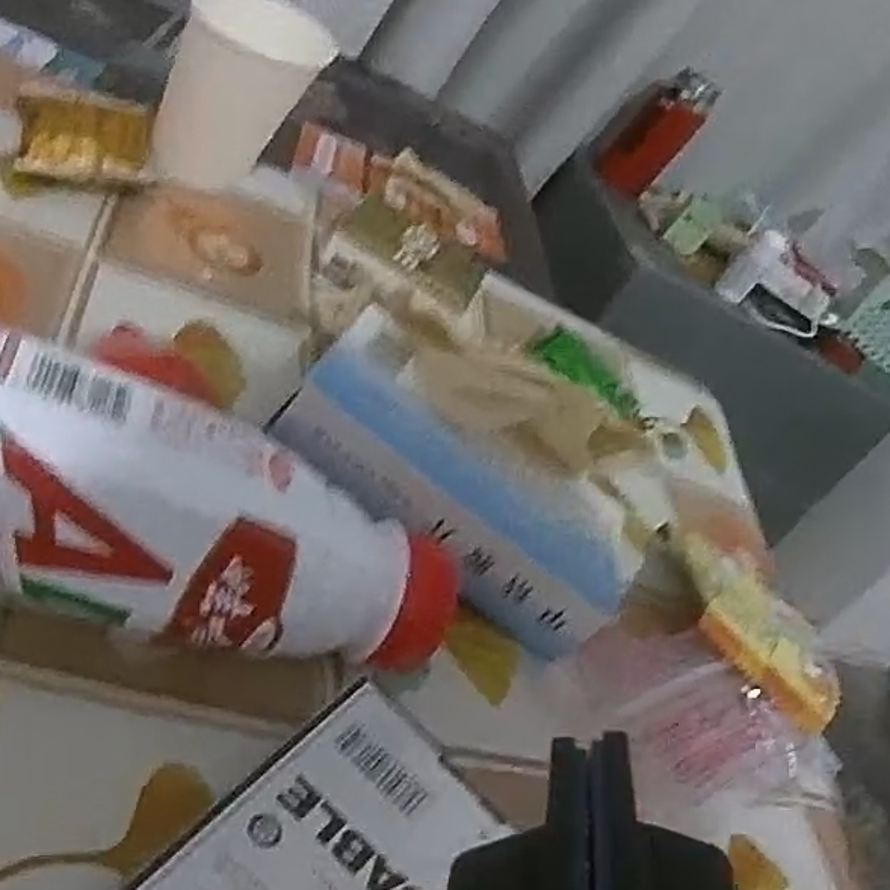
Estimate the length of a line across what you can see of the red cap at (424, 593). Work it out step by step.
Physical size ≈ 3.8 cm
Opposite edges: (399, 672), (440, 545)
Apparent size = √((440 - 399)² + (672 - 545)²) = 133 px
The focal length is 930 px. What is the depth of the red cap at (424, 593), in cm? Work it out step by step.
Depth = focal length · physical size / apparent size = 930 · 3.8 / 133 = 26.6 cm
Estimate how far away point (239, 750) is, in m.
0.23
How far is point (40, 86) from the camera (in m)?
0.37
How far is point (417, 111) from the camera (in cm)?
84.1
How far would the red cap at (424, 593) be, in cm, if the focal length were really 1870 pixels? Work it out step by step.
Depth = focal length · physical size / apparent size = 1870 · 3.8 / 133 = 53.4 cm
